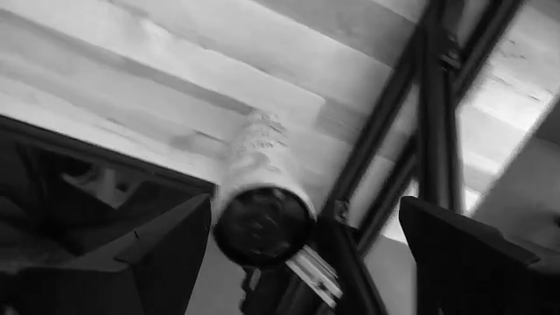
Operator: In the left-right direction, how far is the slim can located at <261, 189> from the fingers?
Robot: left by 22 mm
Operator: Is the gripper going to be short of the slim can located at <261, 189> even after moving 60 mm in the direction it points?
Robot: no
